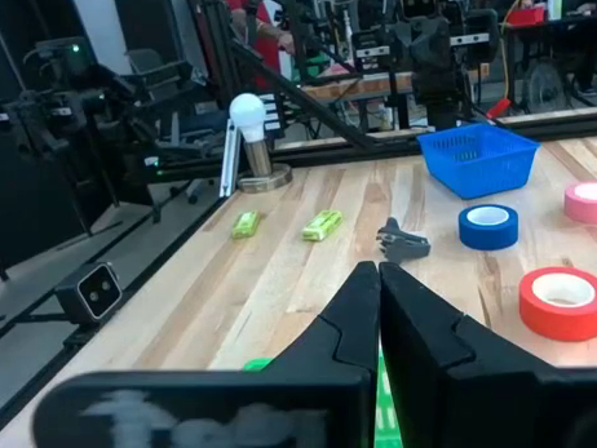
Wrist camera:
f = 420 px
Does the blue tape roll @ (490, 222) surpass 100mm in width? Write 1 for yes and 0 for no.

0

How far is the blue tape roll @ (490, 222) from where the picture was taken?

About 443mm

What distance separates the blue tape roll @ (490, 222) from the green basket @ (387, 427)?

About 256mm

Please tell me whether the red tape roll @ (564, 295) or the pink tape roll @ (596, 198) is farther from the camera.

The pink tape roll

